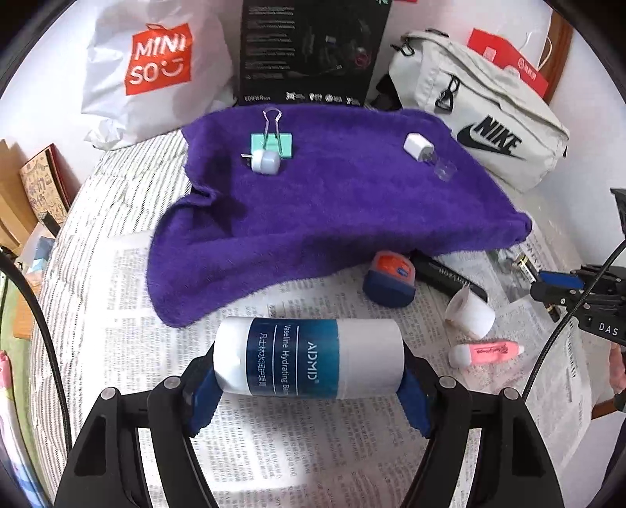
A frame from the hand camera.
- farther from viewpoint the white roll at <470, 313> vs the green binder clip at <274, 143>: the green binder clip
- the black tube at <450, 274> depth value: 16.9 cm
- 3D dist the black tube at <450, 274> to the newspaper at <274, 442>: 17.2 cm
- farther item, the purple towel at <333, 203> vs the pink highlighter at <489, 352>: the purple towel
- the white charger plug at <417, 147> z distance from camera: 25.1 cm
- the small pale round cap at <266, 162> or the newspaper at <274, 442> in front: the newspaper
